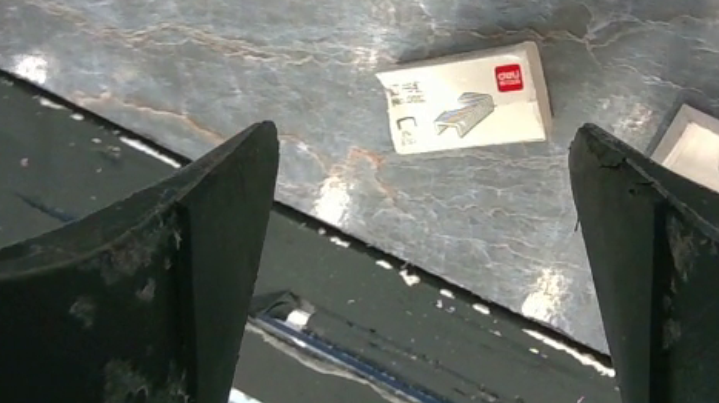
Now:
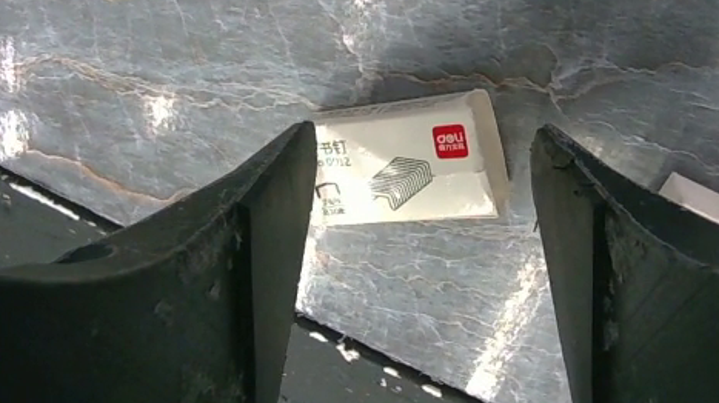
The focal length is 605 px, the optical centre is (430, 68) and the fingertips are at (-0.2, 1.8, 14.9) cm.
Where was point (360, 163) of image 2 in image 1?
[433, 99]
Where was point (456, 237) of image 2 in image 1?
[506, 168]
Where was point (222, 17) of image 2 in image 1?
out of view
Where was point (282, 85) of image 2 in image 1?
[366, 43]
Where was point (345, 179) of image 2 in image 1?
[421, 113]
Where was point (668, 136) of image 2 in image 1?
[680, 75]
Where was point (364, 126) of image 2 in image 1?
[437, 69]
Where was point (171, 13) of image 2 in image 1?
out of view
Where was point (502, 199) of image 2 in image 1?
[547, 130]
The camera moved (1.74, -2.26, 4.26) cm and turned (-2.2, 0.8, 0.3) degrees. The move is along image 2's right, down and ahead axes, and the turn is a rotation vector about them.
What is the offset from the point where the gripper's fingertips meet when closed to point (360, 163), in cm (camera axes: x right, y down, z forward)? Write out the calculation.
Match in image 1: (433, 99)
Lens distortion: small
Without the rotation = (433, 99) rotated by (2.2, -0.8, -0.3) degrees = (425, 76)
Parallax in y = 76 - 163 = -87 px
Pixels from centre = 76 - 68 = 8 px
Depth = (focal length × move down - pixels from centre × move ahead) / parallax = (605 × (-2.26) - 8 × 4.26) / (-87) = (-1367.3 - 34.08) / (-87) = -1401.38 / (-87) = 16.1 cm
Right of the camera = (x - centre x) × depth / focal length = (360 - 430) × 16.1 / 605 = -1.9 cm
Down from the camera = (y - centre y) × depth / focal length = (163 - 68) × 16.1 / 605 = 2.5 cm
Offset = (right, down, depth) - fingertips = (-1.9, 2.5, 16.1) - (-0.2, 1.8, 14.9) = (-1.7, 0.7, 1.2) cm
Between the fingers? maybe
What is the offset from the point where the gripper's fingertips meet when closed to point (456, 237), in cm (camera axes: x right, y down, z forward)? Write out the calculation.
Match in image 1: (506, 168)
Lens distortion: small
Without the rotation = (506, 168) rotated by (2.2, -0.8, -0.3) degrees = (497, 144)
Parallax in y = 144 - 237 = -93 px
Pixels from centre = 144 - 68 = 76 px
Depth = (focal length × move down - pixels from centre × move ahead) / parallax = (605 × (-2.26) - 76 × 4.26) / (-93) = (-1367.3 - 323.76) / (-93) = -1691.06 / (-93) = 18.2 cm
Right of the camera = (x - centre x) × depth / focal length = (456 - 430) × 18.2 / 605 = 0.8 cm
Down from the camera = (y - centre y) × depth / focal length = (237 - 68) × 18.2 / 605 = 5.1 cm
Offset = (right, down, depth) - fingertips = (0.8, 5.1, 18.2) - (-0.2, 1.8, 14.9) = (1.0, 3.3, 3.3) cm
Between the fingers? no
